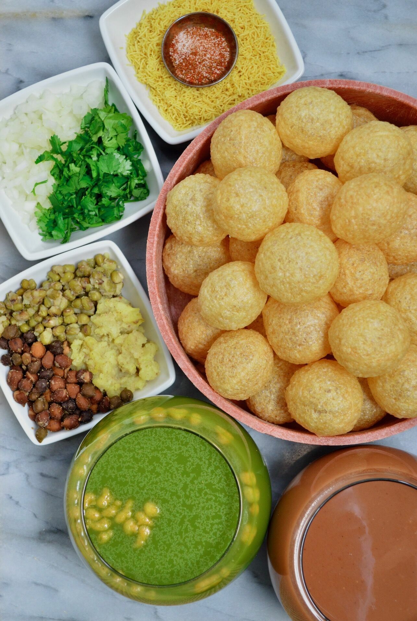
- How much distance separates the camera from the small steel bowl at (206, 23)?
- 49.6 cm
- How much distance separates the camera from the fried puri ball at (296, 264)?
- 37.6 cm
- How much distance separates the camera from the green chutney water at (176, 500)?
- 41.2 cm
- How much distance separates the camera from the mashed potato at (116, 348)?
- 47.7 cm
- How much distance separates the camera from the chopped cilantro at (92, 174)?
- 47.6 cm
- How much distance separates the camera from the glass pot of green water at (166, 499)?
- 41.2 cm
